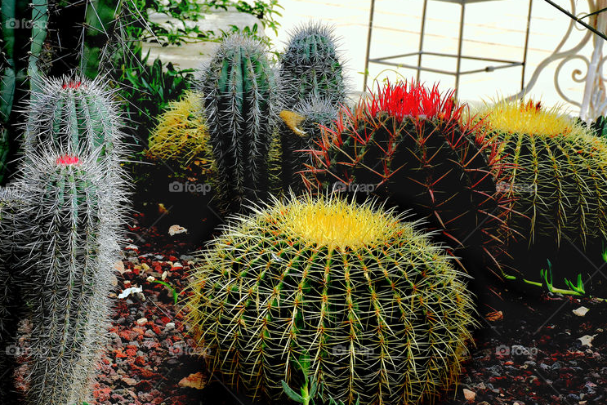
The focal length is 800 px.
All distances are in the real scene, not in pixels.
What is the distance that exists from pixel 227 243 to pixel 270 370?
385mm

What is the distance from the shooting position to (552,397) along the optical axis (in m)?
2.30

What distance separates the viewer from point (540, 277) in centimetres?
279

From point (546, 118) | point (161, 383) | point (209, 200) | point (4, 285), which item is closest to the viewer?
point (4, 285)

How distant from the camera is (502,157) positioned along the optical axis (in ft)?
8.83

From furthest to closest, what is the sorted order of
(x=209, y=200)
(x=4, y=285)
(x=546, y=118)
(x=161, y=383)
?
1. (x=209, y=200)
2. (x=546, y=118)
3. (x=161, y=383)
4. (x=4, y=285)

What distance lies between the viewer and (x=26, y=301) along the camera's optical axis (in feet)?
6.45

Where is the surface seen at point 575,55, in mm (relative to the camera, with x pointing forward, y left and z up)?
(5116, -1772, 961)

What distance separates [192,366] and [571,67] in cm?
664

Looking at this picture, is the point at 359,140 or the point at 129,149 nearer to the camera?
the point at 359,140

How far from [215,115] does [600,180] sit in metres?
1.41

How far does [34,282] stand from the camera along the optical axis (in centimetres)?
188

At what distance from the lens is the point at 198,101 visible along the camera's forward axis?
10.8 feet

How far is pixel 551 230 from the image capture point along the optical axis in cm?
276

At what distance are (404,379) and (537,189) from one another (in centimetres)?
99

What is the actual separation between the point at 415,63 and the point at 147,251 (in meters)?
3.97

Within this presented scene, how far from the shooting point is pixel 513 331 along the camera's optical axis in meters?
2.60

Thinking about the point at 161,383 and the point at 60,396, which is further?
the point at 161,383

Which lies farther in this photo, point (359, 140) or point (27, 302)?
point (359, 140)

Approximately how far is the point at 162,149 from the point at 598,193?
1.80m

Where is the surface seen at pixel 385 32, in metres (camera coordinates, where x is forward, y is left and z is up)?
(7.47, -0.77, 1.61)

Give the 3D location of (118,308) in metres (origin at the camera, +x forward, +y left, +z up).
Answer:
(2.69, 0.62, -0.35)

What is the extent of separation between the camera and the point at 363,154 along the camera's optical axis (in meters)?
2.40
